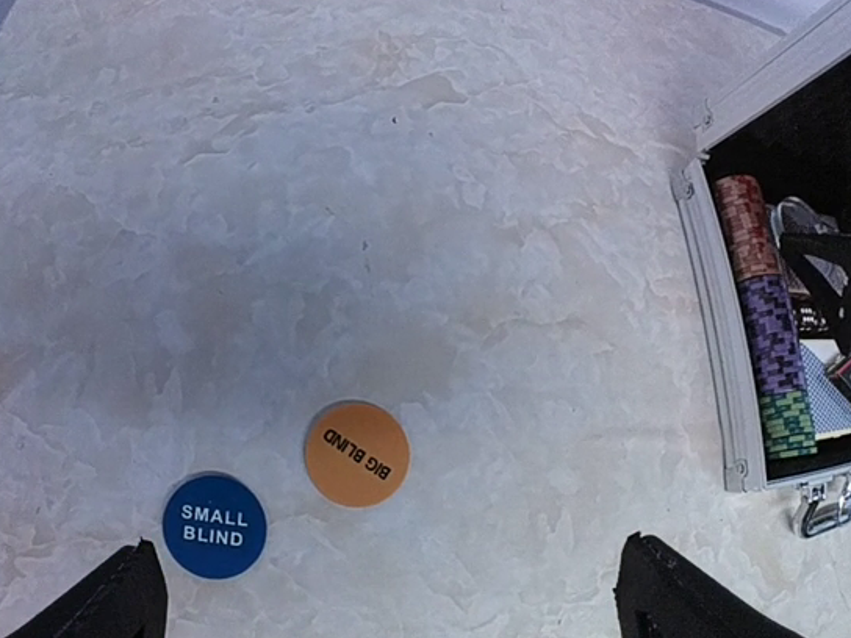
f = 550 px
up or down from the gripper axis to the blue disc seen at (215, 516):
down
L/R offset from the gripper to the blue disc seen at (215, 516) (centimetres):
8 left
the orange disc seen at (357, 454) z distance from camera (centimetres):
25
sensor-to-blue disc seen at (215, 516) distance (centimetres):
23
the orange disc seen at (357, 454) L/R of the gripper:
left
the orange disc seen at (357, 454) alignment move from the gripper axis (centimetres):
1 left and 8 down
